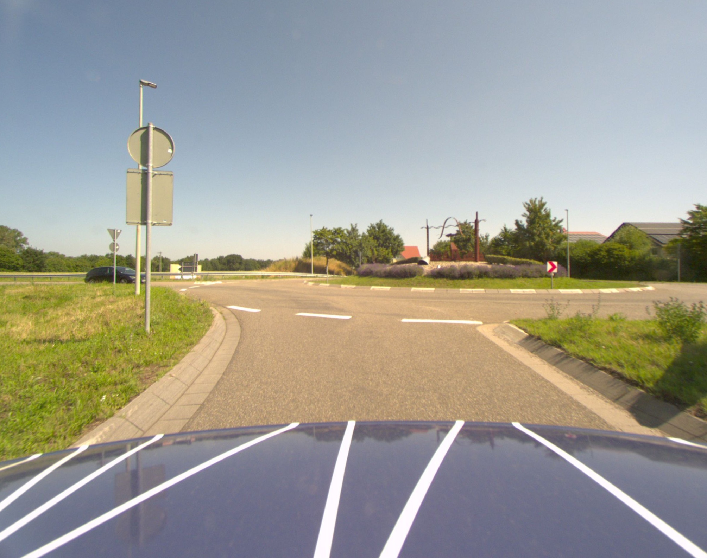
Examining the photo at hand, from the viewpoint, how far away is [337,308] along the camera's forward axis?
33.9 feet

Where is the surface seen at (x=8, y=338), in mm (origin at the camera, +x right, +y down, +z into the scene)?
(-8422, 1431, 7895)

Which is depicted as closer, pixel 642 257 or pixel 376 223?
pixel 642 257

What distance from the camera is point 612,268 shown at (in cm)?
3749

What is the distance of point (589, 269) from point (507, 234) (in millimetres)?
11068

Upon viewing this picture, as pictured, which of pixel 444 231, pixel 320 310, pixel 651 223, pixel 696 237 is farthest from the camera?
pixel 651 223

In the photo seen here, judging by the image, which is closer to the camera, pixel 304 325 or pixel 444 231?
pixel 304 325

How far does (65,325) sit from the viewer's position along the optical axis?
8.90 meters

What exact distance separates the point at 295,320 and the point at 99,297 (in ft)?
32.0

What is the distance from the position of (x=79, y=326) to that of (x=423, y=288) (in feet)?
44.8

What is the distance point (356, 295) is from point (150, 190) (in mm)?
9504

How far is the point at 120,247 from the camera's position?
61.3 feet

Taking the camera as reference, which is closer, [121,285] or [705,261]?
[121,285]

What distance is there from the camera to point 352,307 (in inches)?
408

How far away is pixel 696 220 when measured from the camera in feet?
103

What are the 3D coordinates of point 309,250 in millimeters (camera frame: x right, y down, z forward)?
(-9146, -5973, 66441)

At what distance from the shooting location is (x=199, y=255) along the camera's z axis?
84.1ft

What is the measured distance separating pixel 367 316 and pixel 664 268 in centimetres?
4120

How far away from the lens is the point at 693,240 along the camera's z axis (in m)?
32.1

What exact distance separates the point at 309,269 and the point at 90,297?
117ft

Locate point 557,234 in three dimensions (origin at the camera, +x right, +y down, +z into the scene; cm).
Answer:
(2722, -600, 4260)

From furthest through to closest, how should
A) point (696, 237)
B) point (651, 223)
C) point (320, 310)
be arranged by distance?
point (651, 223)
point (696, 237)
point (320, 310)

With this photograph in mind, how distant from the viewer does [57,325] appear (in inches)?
371
